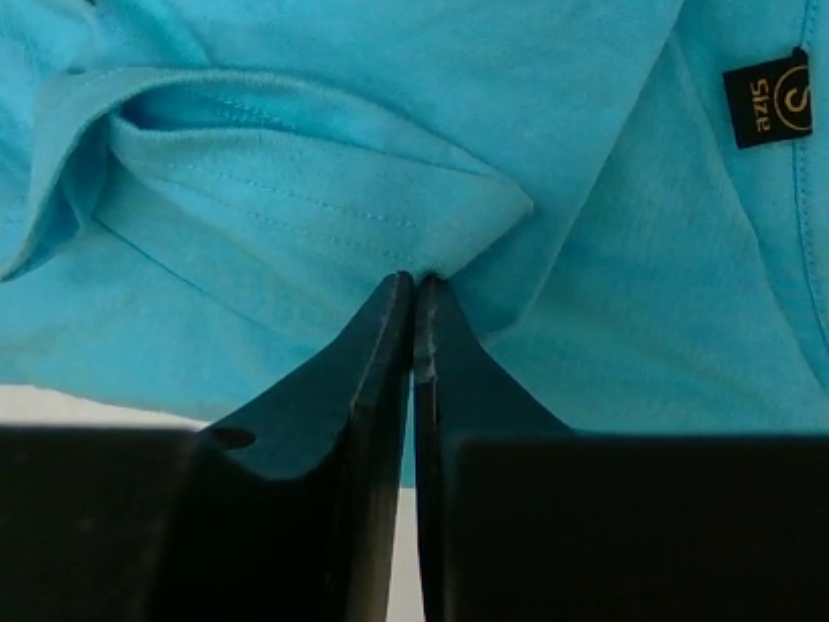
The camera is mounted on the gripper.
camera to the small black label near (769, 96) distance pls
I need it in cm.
15.7 centimeters
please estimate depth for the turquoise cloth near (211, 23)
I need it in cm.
17.3 centimeters
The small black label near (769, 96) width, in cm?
1.5 centimeters
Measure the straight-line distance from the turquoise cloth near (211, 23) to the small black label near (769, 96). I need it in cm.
11.8 centimeters
